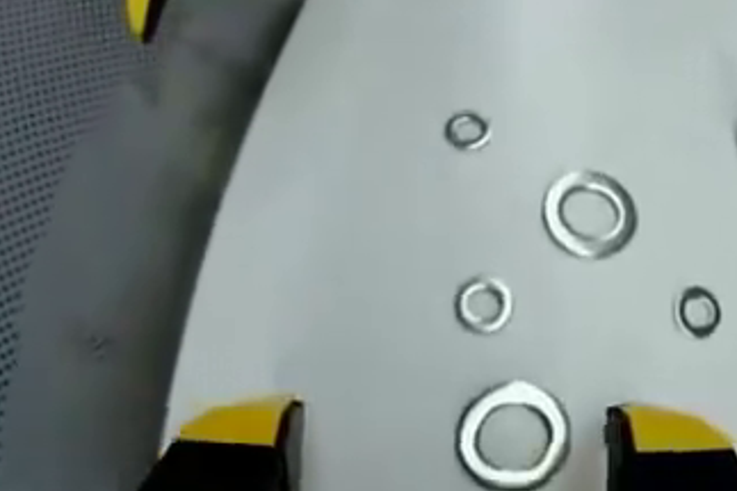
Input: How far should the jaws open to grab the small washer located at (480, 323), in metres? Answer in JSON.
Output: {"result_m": 0.019}
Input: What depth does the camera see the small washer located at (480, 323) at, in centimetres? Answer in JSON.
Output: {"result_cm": 15.8}
